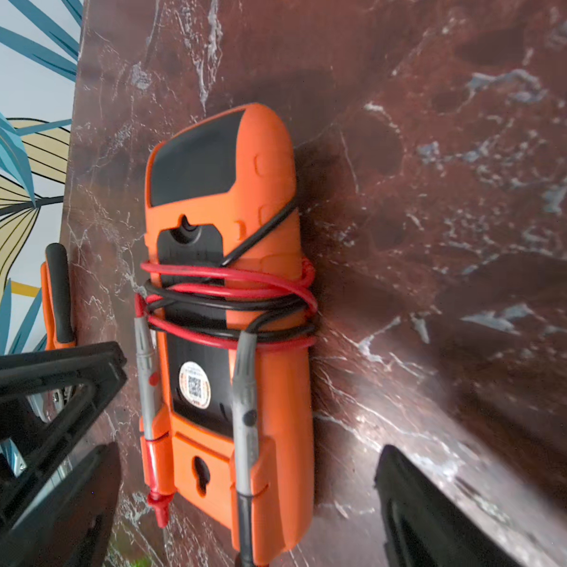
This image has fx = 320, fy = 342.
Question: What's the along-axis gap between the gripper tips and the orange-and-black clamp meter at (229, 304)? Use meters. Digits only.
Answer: 0.04

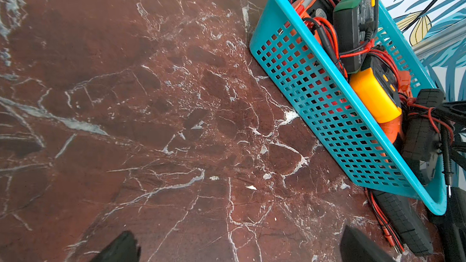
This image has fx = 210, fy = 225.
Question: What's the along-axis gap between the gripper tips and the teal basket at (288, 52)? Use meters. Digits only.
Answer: 0.21

